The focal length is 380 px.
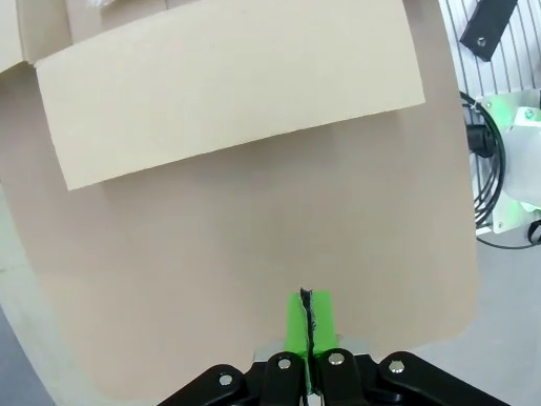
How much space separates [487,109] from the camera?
53.7 cm

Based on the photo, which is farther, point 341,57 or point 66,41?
point 66,41

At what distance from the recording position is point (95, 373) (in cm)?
49.6

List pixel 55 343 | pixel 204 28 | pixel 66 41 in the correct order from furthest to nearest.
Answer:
pixel 55 343
pixel 66 41
pixel 204 28

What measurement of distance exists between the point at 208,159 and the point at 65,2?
0.27 m

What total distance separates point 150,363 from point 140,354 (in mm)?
19

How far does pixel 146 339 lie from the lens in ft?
1.57

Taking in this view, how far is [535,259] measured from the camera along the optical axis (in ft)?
4.47

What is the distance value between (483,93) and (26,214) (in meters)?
0.71

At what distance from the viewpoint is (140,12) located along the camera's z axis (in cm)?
37.7

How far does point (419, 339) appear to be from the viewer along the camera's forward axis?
1.608 feet

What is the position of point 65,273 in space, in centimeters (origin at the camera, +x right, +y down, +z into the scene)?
(-27.4, 9.3, 45.2)

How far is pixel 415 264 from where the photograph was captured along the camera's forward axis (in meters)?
0.46

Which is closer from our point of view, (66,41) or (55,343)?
(66,41)

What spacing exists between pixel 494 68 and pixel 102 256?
65.8 cm

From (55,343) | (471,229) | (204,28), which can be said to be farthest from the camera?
(55,343)

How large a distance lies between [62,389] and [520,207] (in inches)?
80.80

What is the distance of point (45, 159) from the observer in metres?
0.42

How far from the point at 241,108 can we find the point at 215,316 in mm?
279

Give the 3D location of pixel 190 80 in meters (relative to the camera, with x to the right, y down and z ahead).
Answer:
(-0.067, -0.102, 0.304)

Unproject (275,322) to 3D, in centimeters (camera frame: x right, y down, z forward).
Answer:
(0.6, 15.4, 47.5)

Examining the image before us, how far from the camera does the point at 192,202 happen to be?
17.07 inches

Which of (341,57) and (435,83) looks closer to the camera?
(341,57)
